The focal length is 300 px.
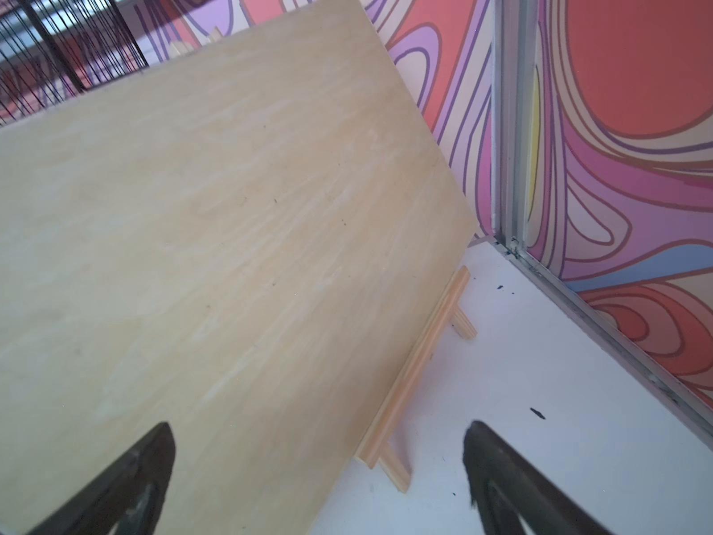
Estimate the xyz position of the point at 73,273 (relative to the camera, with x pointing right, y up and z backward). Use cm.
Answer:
(-15.4, -0.3, -14.6)

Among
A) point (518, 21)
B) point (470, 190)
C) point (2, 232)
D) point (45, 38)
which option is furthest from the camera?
point (470, 190)

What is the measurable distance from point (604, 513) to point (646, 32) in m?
0.353

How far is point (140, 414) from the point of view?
0.521ft

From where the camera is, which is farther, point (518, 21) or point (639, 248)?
point (518, 21)

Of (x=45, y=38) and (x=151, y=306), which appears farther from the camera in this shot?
(x=45, y=38)

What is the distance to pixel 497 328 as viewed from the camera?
0.408 m

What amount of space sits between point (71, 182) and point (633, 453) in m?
0.459

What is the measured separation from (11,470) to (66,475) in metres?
0.022

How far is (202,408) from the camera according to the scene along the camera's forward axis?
0.590 feet

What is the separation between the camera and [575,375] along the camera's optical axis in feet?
1.126

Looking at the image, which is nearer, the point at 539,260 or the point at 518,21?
the point at 518,21

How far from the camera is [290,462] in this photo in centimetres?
21.3

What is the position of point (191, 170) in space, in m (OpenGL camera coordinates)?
(-0.113, 0.061, -0.191)

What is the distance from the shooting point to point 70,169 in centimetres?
15.0

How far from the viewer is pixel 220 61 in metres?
0.214

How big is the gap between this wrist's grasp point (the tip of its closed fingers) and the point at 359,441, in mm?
183

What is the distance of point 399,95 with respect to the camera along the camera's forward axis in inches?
14.07

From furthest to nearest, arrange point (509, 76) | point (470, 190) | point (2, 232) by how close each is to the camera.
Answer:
point (470, 190) > point (509, 76) > point (2, 232)

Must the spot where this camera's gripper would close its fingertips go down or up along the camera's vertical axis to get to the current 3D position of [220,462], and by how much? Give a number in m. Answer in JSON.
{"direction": "down", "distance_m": 0.067}

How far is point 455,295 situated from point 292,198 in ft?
0.689

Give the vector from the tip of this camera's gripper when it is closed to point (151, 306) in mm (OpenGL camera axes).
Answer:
(-113, 28, -73)

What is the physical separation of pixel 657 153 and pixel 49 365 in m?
0.457

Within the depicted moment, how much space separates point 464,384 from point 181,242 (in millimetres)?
329

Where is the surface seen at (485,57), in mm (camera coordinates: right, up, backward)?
(167, 259, -419)

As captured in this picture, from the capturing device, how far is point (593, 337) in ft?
1.210

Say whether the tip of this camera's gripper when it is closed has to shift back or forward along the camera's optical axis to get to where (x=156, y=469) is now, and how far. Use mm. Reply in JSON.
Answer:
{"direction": "back", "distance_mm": 17}
